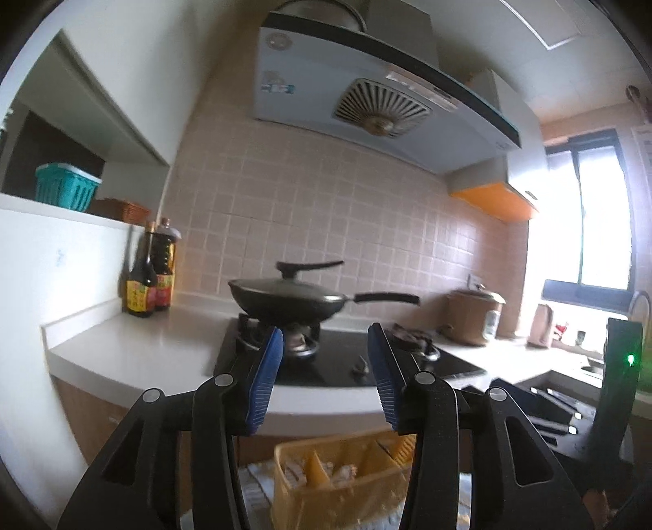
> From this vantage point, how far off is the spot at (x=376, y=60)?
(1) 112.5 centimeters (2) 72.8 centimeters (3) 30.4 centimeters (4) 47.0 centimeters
4
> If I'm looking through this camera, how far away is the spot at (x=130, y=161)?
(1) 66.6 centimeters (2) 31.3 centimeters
1
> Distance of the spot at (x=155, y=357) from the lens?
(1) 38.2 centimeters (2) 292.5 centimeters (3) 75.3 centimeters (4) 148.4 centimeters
1
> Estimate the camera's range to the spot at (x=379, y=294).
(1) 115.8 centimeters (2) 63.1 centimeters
2
